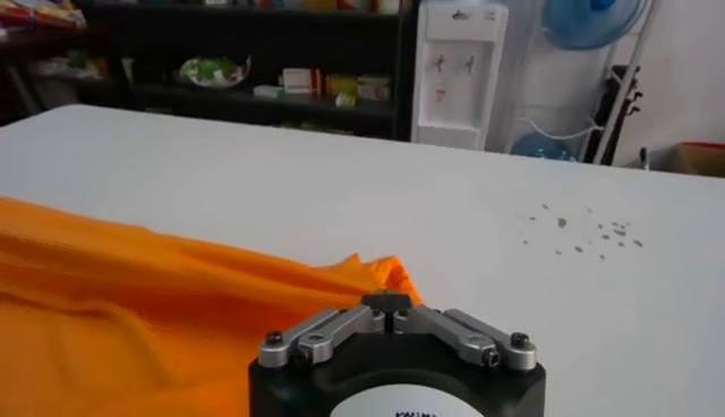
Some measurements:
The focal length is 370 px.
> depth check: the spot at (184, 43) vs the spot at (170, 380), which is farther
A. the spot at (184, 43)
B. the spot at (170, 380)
A
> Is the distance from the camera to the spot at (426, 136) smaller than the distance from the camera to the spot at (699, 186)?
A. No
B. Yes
A
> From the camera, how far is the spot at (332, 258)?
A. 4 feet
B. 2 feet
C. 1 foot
C
